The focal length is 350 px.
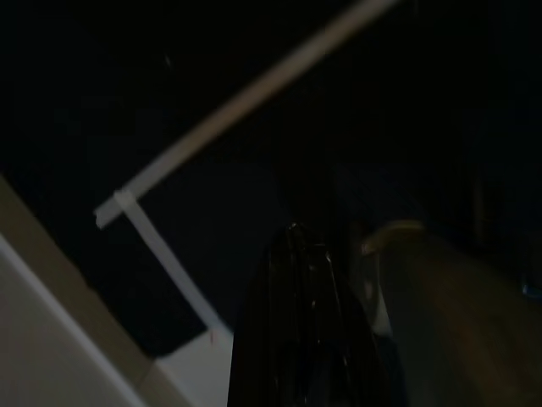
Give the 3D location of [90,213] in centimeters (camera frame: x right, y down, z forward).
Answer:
(-33.6, 1.9, 61.7)

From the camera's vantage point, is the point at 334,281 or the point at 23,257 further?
the point at 23,257

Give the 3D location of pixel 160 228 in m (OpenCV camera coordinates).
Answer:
(-0.206, 0.046, 0.613)

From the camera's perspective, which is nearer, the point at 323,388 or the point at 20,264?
the point at 323,388

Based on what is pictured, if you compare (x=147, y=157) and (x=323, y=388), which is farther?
(x=147, y=157)

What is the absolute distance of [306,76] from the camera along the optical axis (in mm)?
542

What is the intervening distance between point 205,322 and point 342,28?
1.863 ft

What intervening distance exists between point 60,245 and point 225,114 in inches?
15.65

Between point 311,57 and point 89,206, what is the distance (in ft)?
1.523

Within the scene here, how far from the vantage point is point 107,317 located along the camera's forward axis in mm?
650

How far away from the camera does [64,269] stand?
2.065ft

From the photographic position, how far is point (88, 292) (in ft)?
2.107

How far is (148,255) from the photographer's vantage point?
627 millimetres

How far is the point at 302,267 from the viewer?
85mm

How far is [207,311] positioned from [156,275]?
11.8 centimetres

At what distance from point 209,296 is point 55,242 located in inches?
12.02

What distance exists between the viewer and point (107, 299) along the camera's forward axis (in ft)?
2.137

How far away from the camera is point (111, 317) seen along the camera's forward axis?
65.5 centimetres

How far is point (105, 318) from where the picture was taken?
64.5 cm

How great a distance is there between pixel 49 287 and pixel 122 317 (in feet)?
0.461

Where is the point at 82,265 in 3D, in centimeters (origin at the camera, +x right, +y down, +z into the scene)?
(-36.2, 11.8, 63.8)
